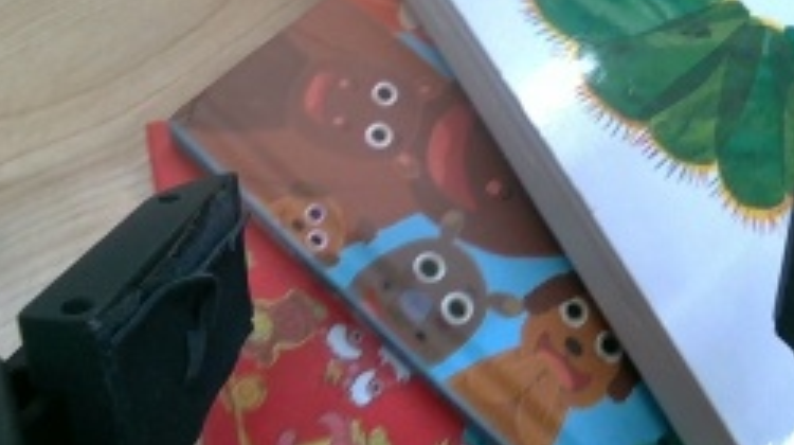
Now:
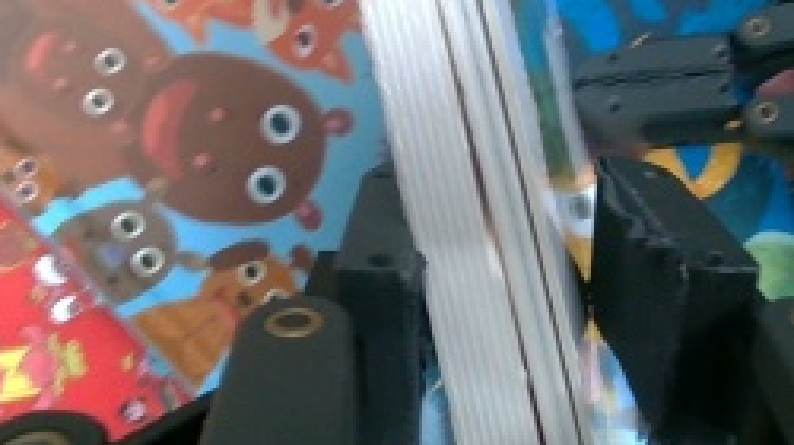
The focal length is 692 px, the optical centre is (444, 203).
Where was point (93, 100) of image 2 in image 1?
[373, 134]
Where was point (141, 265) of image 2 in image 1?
[450, 314]
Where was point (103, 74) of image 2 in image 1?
[380, 107]
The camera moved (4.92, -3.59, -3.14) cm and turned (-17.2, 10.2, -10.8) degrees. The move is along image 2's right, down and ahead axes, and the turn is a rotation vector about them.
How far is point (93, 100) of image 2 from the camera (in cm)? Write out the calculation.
In image 1: (373, 134)
Lens distortion: small
With the camera's turn undone = (373, 134) rotated by (17.2, -10.2, 10.8) degrees = (270, -122)
Shift in y = -122 − 100 = -222 px
Pixels from centre = -122 − 203 = -325 px
Depth = (focal length × move down − pixels from centre × move ahead) / shift = (692 × (-3.59) − (-325) × (-3.14)) / (-222) = (-2484.28 − 1020.5) / (-222) = -3504.78 / (-222) = 15.8 cm
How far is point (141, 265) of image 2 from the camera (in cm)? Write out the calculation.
In image 1: (450, 314)
Lens distortion: small
With the camera's turn undone = (450, 314) rotated by (17.2, -10.2, 10.8) degrees = (324, 93)
Shift in x = 324 − 141 = 183 px
Pixels from centre = 324 − 444 = -120 px
Depth = (focal length × move right − pixels from centre × move ahead) / shift = (692 × 4.92 − (-120) × (-3.14)) / 183 = (3404.64 − 376.8) / 183 = 3027.84 / 183 = 16.5 cm
